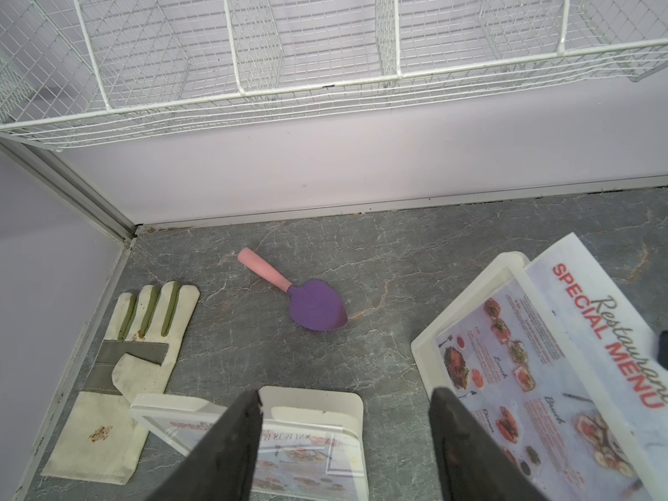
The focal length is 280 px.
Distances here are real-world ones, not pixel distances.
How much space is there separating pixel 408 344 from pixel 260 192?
1.202 feet

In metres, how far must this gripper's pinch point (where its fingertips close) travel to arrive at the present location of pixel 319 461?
0.153

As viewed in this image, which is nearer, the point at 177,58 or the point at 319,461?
the point at 319,461

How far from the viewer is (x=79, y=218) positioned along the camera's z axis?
21.02 inches

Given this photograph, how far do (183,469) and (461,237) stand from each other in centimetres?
48.9

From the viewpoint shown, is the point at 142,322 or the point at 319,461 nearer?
the point at 319,461

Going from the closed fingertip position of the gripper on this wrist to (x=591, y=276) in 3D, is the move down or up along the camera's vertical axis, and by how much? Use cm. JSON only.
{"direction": "up", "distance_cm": 3.5}

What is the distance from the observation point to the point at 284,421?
0.605 ft

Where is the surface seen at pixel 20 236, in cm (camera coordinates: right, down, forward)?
(-48.7, -2.1, 44.5)

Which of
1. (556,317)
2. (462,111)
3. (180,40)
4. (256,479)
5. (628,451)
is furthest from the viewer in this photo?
(462,111)

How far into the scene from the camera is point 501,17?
322mm

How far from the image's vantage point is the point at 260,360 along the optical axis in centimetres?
42.0

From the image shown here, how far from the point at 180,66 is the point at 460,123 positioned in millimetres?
399

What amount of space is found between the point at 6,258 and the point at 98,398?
23.9 cm

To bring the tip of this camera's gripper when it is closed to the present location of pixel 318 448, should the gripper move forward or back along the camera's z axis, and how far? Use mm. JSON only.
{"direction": "forward", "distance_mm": 95}

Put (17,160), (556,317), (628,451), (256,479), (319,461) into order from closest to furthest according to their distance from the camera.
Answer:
1. (628,451)
2. (556,317)
3. (319,461)
4. (256,479)
5. (17,160)

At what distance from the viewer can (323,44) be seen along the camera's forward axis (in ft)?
1.131

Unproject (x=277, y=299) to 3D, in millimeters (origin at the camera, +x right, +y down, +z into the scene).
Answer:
(-93, 76, 466)

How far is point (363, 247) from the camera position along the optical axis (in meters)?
0.493

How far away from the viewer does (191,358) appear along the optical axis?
1.430ft

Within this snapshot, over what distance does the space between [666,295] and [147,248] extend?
2.802 ft

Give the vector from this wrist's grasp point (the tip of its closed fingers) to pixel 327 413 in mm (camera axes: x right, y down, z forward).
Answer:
(-6, 51, 92)

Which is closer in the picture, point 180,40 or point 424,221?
point 180,40

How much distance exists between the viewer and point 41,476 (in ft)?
1.257

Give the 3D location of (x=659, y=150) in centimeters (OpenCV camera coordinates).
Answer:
(54.1, -15.6, 45.5)

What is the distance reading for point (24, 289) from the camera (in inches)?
17.48

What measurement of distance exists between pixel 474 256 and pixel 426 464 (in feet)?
0.937
